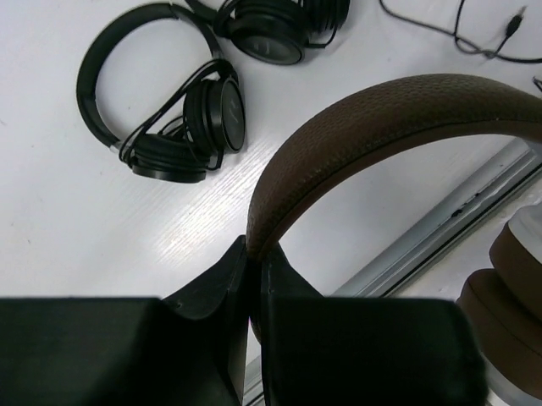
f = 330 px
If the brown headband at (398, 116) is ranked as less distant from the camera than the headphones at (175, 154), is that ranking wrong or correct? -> Correct
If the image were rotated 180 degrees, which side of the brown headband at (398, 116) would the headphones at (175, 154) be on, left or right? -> Right
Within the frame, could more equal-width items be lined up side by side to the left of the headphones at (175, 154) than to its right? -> No
